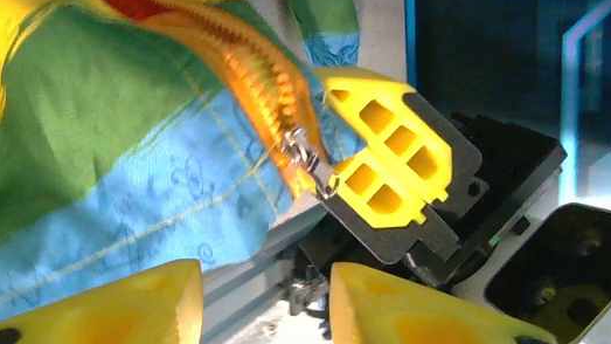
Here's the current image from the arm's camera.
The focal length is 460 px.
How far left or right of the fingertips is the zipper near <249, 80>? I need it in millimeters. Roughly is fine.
left 5mm
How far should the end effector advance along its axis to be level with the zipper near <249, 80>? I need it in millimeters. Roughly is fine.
approx. 61mm
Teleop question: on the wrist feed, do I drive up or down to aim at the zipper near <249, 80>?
up
